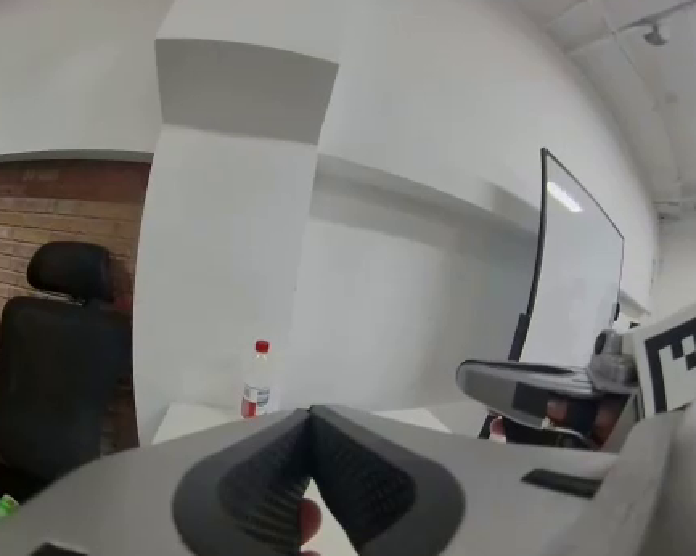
Q: The spot at (x=367, y=331): more than 2000 mm from the lens or not?
A: No
B: Yes
A: A
Q: Check if the spot at (x=208, y=98) is closer to camera than the spot at (x=103, y=436).
A: No
B: Yes
A: B
Q: From the camera, how far is the spot at (x=286, y=315)?
A: 566 mm
B: 261 mm
A: A
Q: Could you tell me how far apart the spot at (x=103, y=436) and the spot at (x=413, y=291) really are?
A: 1386 mm
B: 2980 mm
A: A
Q: What's the camera's distance to the spot at (x=269, y=150)?
A: 283 mm
B: 525 mm
A: B
Q: Which is the more distant of the spot at (x=413, y=291) and the spot at (x=139, y=148)?
A: the spot at (x=139, y=148)
B: the spot at (x=413, y=291)
A: B
Q: I want to know how far the spot at (x=269, y=150) is from the spot at (x=286, y=315).
A: 405 mm
B: 224 mm
A: A
